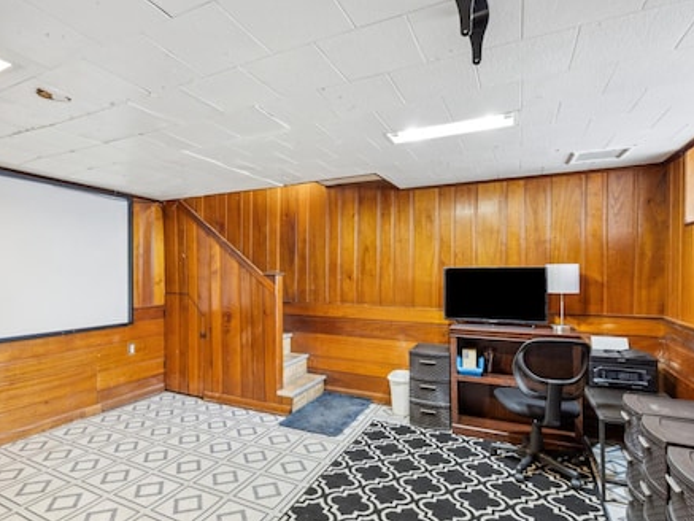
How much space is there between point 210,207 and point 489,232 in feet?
11.6

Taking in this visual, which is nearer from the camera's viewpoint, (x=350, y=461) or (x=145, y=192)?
(x=350, y=461)

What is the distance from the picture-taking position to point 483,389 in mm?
3956

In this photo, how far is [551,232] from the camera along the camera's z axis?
3888mm

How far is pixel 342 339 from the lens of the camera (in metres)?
4.63

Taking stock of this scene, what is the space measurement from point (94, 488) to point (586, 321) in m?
4.21

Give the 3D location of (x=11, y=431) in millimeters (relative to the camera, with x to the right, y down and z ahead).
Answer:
(-2974, 1504, 3229)

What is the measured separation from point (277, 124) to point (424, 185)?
7.05 feet

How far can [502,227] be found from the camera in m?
4.04

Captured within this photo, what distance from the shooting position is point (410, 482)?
9.20ft

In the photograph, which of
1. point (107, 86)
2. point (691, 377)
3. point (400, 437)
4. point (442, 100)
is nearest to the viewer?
point (107, 86)

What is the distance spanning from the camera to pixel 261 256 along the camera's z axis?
5.00 metres

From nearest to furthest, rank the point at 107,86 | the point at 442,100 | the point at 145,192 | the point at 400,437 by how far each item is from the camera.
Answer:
the point at 107,86 → the point at 442,100 → the point at 400,437 → the point at 145,192

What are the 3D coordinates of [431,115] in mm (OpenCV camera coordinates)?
(475, -857, 2358)

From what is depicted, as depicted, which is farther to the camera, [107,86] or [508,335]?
[508,335]

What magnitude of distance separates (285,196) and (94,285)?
2345 millimetres

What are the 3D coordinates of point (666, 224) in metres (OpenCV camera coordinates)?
(2.65, -0.30, 3.55)

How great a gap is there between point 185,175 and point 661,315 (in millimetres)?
4391

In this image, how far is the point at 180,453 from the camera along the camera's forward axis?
123 inches

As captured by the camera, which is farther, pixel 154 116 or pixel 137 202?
pixel 137 202

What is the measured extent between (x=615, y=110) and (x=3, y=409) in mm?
5053

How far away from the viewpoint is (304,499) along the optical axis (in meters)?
2.54

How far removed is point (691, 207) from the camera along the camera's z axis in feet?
10.1
